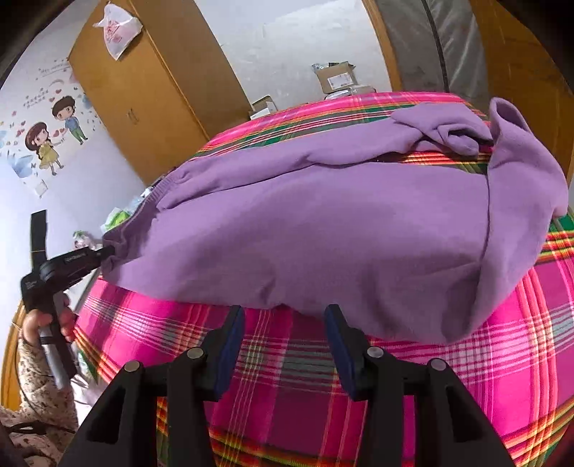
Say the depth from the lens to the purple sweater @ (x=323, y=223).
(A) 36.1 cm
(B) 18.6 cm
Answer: B
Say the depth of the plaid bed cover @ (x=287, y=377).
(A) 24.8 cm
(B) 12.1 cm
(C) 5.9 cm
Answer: B
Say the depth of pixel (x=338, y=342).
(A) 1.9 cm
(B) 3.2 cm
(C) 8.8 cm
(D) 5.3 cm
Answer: C
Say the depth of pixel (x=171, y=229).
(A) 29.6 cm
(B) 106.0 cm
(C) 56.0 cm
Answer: A
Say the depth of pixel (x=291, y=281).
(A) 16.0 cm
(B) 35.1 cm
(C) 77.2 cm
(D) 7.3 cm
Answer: A
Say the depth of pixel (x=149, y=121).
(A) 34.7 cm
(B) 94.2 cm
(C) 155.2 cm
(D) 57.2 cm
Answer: B
